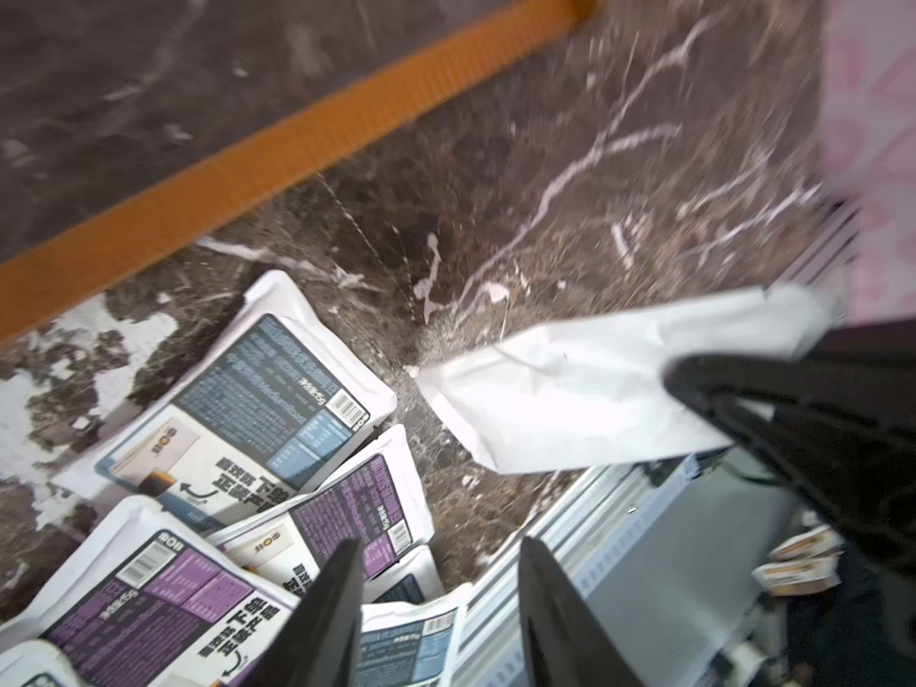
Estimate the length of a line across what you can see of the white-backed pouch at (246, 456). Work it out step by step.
True span ≈ 7.7 cm
Endpoints: (176, 384), (287, 498)
Span in pixels = √((287 - 176)² + (498 - 384)²) = 159 px
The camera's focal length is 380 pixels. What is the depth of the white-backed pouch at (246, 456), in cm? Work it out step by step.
Depth = focal length · true span / span in pixels = 380 · 7.7 / 159 = 18.4 cm
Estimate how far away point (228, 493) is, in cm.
18.7
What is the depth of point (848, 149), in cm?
44.0
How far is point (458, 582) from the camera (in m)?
0.289
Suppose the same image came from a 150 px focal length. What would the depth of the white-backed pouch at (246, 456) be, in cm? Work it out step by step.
Depth = focal length · true span / span in pixels = 150 · 7.7 / 159 = 7.3 cm
